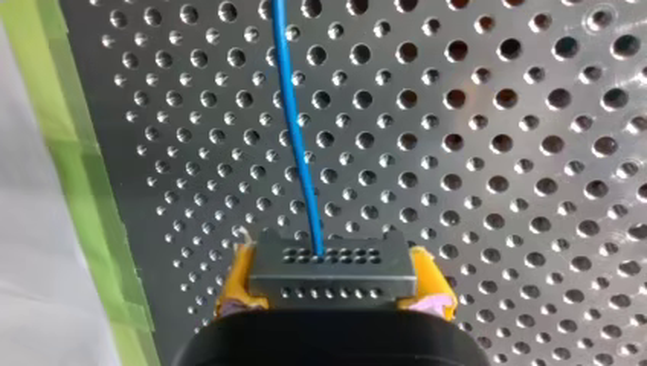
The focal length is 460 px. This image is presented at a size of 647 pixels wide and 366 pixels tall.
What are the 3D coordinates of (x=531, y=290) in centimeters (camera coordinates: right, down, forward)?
(10.6, 4.9, 23.7)

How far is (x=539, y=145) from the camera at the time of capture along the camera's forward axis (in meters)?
0.198

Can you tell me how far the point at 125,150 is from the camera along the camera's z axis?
26.5 cm

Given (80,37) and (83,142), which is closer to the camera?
(80,37)

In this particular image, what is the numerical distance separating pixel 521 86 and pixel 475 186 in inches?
1.96

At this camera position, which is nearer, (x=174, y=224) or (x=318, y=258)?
(x=318, y=258)

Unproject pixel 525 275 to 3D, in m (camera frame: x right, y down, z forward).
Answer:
(0.100, 0.040, 0.231)

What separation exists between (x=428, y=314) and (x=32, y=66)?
26.4 cm

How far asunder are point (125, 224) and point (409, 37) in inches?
8.35

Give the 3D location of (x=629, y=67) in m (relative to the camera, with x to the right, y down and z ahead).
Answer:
(0.115, -0.048, 0.174)

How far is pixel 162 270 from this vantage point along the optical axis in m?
0.308

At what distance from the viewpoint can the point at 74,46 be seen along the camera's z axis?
240 mm

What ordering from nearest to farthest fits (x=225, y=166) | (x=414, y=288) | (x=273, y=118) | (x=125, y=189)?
(x=414, y=288), (x=273, y=118), (x=225, y=166), (x=125, y=189)

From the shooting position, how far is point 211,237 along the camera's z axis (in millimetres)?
280

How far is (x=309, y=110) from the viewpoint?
0.220m

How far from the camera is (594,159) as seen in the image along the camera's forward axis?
194 millimetres

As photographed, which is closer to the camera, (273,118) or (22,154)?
(273,118)

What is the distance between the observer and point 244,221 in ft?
0.873

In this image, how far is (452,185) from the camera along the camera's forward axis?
220mm

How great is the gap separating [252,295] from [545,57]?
145 millimetres

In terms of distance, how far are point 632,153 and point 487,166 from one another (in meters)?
0.056

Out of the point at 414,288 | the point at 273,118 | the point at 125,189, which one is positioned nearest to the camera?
the point at 414,288

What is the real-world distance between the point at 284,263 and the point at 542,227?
0.481ft
